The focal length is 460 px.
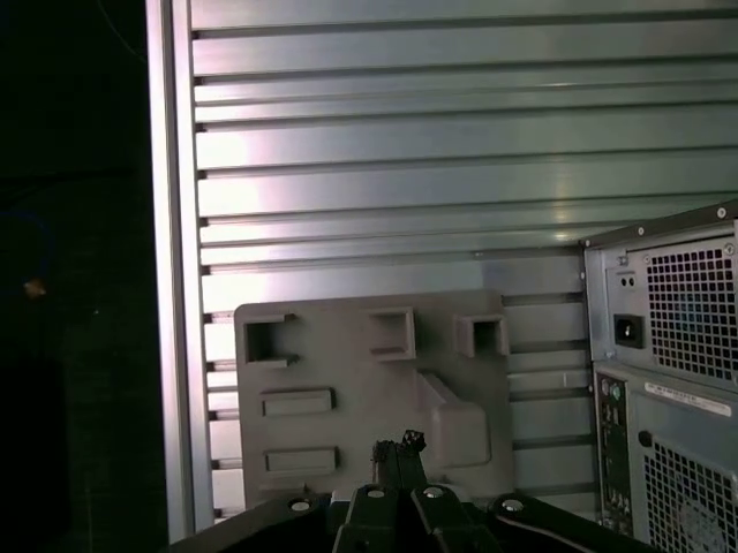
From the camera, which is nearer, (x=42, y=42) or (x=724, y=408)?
(x=724, y=408)

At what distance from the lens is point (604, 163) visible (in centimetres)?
38.3

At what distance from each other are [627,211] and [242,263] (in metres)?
0.325

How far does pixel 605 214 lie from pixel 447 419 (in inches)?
9.98

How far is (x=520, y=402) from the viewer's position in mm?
376

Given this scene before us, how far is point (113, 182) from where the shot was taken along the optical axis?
1185 millimetres

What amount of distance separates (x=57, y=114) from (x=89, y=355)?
25.36 inches

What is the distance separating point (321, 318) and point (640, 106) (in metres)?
0.324

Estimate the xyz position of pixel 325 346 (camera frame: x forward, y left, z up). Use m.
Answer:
(0.367, 0.033, -0.051)

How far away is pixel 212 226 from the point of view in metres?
0.377

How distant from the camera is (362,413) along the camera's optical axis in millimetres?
366

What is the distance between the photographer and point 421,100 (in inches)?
15.01

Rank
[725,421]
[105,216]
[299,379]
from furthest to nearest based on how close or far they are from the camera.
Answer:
[105,216], [299,379], [725,421]

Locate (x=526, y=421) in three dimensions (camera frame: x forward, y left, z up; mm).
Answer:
(376, -131, -115)

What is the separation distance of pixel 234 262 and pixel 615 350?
31.2cm

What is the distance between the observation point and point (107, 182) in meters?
1.185

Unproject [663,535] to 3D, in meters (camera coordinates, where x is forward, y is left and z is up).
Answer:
(0.294, -0.192, -0.164)

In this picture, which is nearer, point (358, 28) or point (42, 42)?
point (358, 28)

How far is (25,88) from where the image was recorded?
1.203 meters

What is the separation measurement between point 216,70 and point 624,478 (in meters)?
0.452

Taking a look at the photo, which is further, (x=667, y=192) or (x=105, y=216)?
(x=105, y=216)

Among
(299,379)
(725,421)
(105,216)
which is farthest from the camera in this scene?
(105,216)

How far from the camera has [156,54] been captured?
0.377 metres
